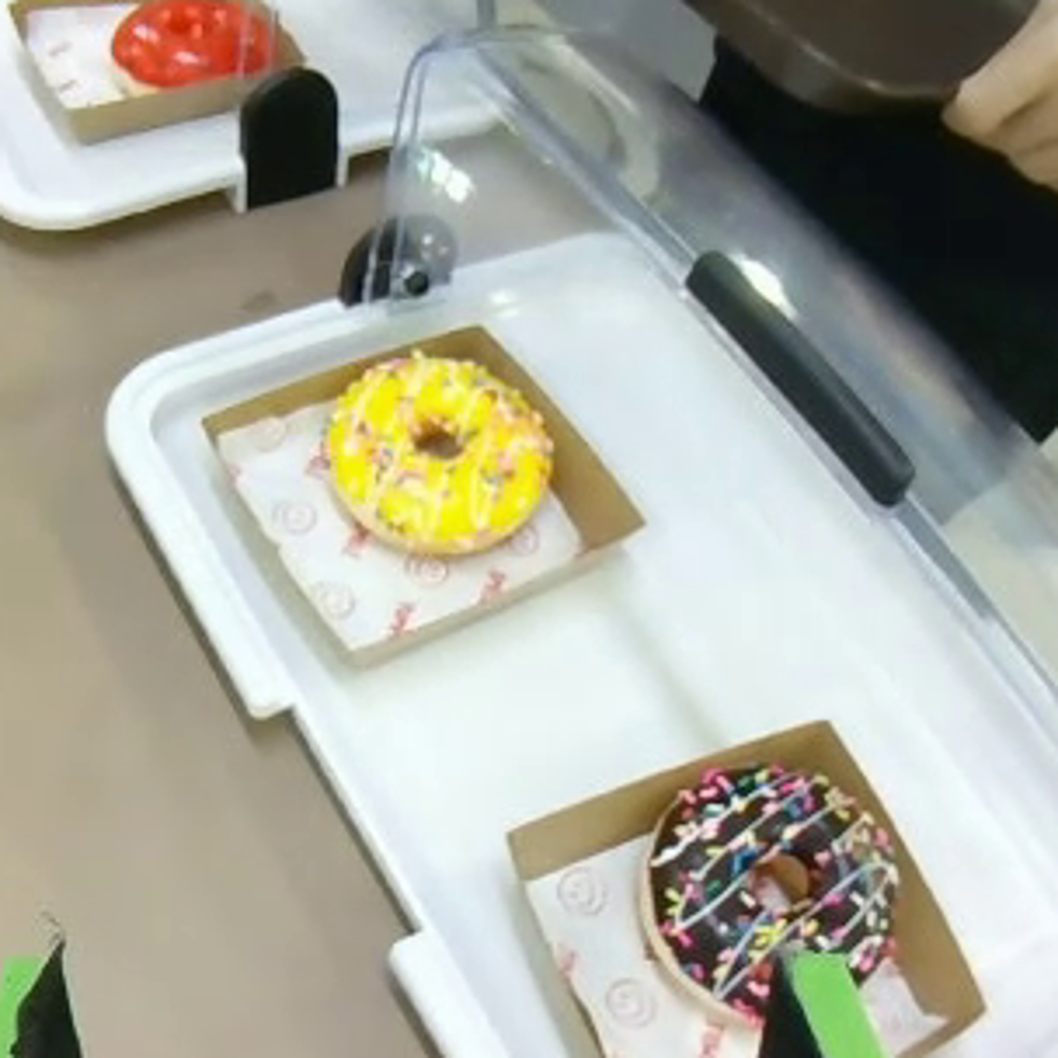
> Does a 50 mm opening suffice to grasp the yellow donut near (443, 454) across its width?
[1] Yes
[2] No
2
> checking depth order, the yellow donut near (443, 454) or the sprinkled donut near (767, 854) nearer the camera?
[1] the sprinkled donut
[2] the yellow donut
1
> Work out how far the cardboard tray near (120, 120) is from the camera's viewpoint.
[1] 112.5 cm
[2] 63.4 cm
2
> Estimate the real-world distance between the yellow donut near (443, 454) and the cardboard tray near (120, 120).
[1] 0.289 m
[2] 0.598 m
1
